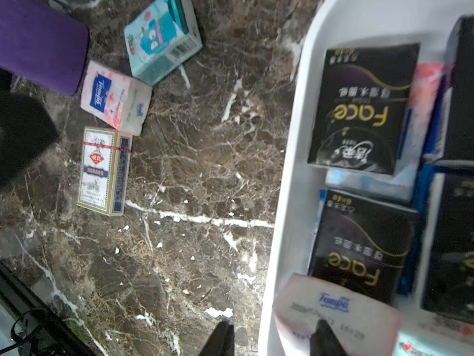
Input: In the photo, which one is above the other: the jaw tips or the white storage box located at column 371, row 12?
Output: the white storage box located at column 371, row 12
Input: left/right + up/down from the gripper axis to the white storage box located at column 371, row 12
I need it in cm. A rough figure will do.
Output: right 6 cm and up 11 cm
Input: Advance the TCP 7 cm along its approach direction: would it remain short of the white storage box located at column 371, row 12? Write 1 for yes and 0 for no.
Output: 1
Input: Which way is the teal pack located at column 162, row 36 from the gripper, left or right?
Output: left
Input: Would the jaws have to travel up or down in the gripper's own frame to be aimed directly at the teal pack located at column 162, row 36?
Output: up
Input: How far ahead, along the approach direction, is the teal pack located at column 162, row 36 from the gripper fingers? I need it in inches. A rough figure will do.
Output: about 7 in
